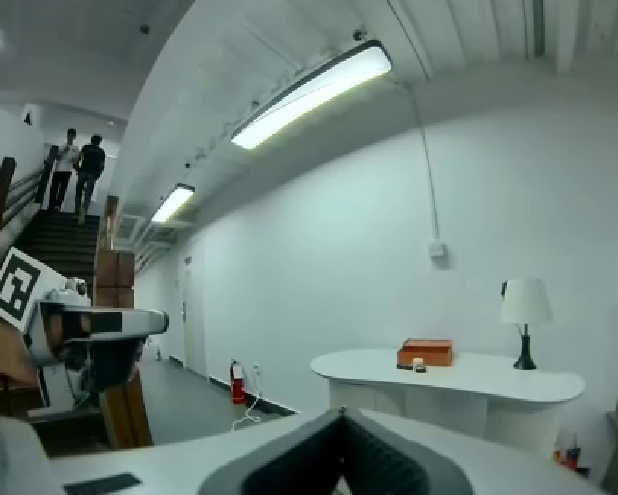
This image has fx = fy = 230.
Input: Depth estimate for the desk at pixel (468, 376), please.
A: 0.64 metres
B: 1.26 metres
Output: A
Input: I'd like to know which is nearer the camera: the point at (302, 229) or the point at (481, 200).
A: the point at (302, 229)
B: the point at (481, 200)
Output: B
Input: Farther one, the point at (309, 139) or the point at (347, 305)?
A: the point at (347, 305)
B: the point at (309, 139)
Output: B
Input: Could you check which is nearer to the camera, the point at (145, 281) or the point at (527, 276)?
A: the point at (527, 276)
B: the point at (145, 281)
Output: A
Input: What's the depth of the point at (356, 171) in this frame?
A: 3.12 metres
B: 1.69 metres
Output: B
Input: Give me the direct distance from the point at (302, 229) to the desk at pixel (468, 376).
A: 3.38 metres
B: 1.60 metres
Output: B
